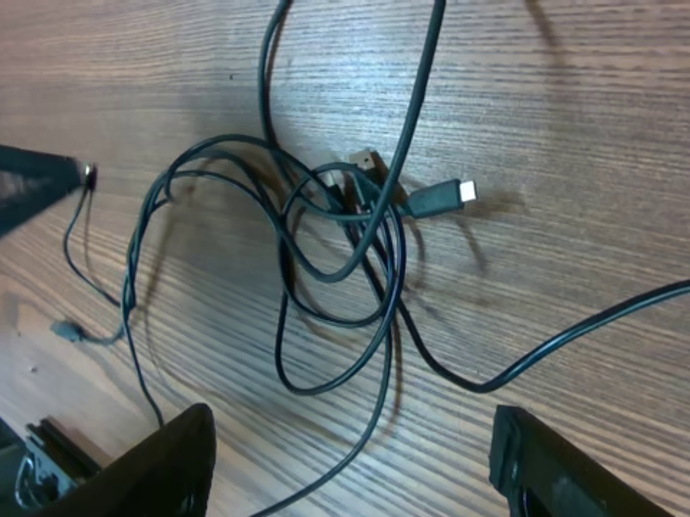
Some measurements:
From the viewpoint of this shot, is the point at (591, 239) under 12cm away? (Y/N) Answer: N.
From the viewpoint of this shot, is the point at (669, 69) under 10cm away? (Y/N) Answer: N.
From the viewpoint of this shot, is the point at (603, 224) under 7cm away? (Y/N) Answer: N.
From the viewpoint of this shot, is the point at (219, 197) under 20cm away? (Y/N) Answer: N.
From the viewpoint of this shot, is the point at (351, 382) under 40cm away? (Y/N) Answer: Y.
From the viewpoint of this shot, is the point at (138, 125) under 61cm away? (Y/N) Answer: Y.
